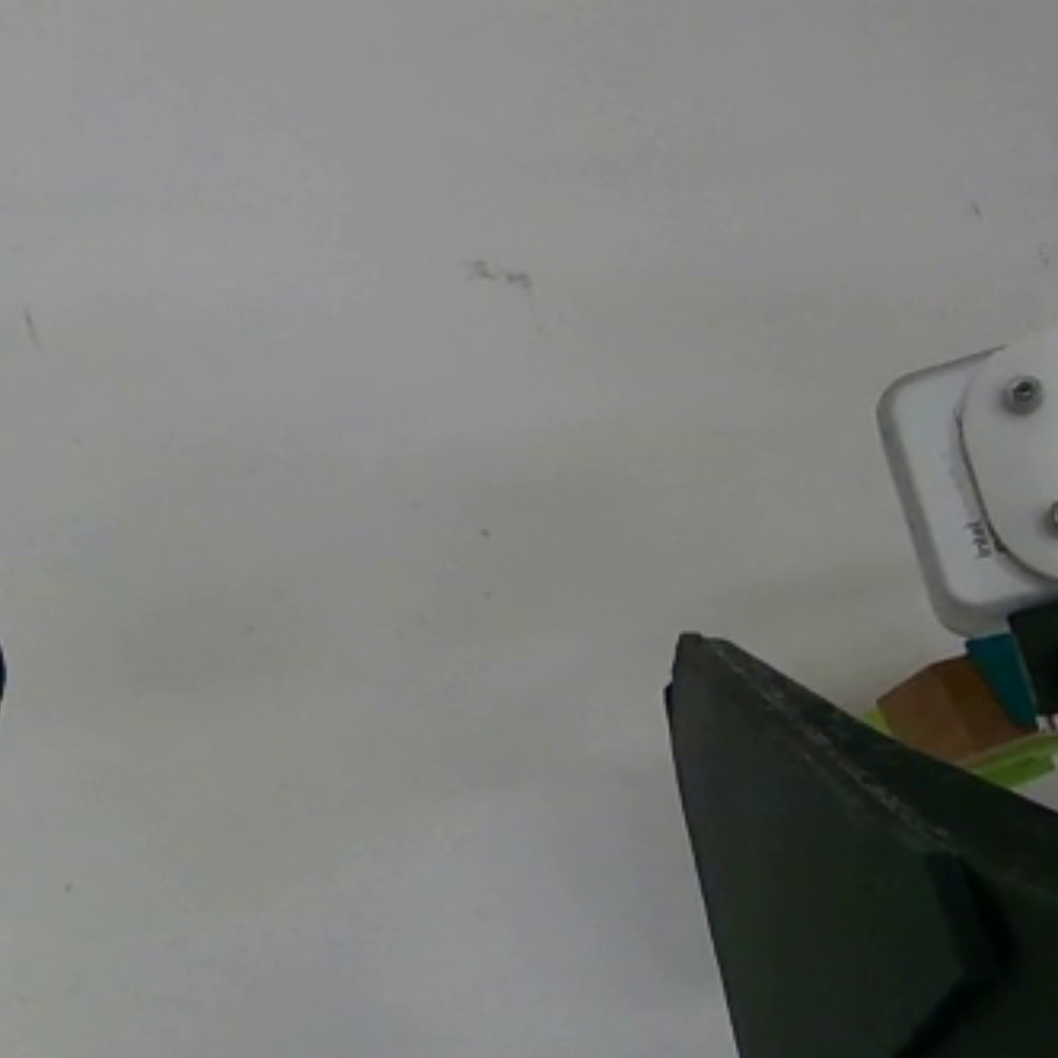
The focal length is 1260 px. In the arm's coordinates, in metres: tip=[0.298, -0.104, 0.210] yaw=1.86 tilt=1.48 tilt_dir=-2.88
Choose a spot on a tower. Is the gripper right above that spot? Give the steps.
Tower: pixel (967, 699)
Going straight down, the gripper lands at: (133, 1014)
Offset right in the picture ≈ 0.193 m
Offset up in the picture ≈ 0.071 m
Picture right, in the arm's axes = (cos(yaw), sin(yaw)) = (cos(1.86), sin(1.86)) = (-0.285, 0.958)
Picture up, in the arm's axes = (-sin(yaw), cos(yaw)) = (-0.958, -0.285)
Move = offset right · picture right + offset up · picture up = 0.193 · (-0.285, 0.958) + 0.071 · (-0.958, -0.285) = (-0.123, 0.165) m
Target = tip + move = (0.298, -0.104) + (-0.123, 0.165) = (0.175, 0.061) m
Distance to move = √((-0.123)² + 0.165²) = 0.206 m
Lined up (within 0.02 m)? 0.206 ≥ 0.02, so no
